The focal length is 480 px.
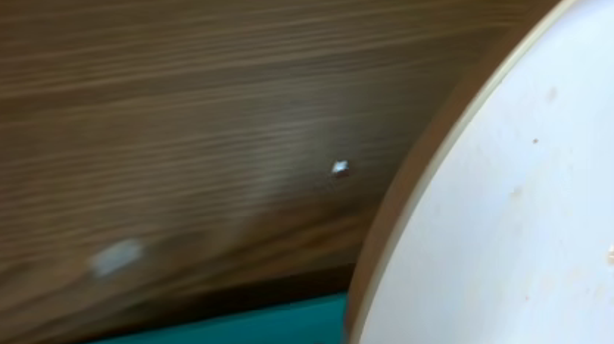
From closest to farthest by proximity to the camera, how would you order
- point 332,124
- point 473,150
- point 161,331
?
point 473,150 < point 161,331 < point 332,124

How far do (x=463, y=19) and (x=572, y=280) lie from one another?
0.26m

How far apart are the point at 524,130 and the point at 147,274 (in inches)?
9.36

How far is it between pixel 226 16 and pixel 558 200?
24.9 centimetres

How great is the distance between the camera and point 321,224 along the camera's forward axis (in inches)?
11.48

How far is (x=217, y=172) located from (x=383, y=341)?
0.664 feet

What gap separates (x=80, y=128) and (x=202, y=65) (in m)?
0.08

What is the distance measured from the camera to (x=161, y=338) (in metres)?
0.27

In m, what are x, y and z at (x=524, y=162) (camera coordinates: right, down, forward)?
(0.042, -0.002, 0.090)

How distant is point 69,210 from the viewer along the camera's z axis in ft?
0.90

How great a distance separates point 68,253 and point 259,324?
0.11 m

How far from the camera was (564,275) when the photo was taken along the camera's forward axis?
100mm

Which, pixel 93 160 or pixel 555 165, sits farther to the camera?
pixel 93 160

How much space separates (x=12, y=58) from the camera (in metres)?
0.28

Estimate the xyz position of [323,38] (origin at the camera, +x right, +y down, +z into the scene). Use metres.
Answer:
(0.011, -0.083, 0.306)

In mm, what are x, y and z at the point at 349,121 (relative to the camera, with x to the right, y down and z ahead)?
(27, -31, 302)

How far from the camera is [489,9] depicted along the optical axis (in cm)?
32.5

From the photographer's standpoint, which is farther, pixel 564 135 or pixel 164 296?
pixel 164 296

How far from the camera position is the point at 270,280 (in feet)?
0.93

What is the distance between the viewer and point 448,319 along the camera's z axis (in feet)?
0.33

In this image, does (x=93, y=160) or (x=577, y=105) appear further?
(x=93, y=160)

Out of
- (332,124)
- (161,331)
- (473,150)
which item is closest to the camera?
(473,150)

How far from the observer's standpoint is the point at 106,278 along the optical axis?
27.2cm
